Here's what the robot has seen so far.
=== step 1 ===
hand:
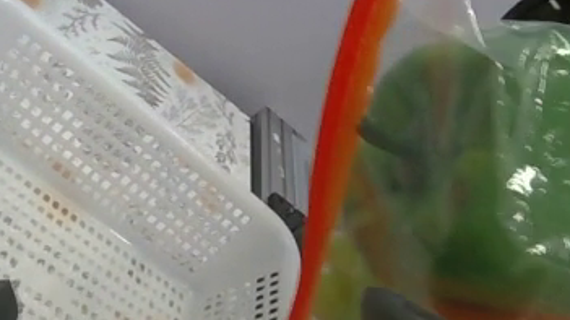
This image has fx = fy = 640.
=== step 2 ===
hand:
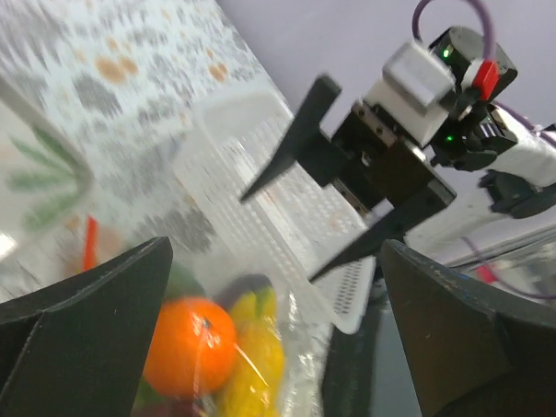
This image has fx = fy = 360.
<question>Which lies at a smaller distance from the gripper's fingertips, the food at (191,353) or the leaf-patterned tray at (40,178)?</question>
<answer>the food</answer>
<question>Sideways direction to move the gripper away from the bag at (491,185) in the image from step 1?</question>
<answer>left</answer>
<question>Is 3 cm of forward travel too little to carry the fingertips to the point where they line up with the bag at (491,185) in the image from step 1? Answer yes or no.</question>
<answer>no</answer>
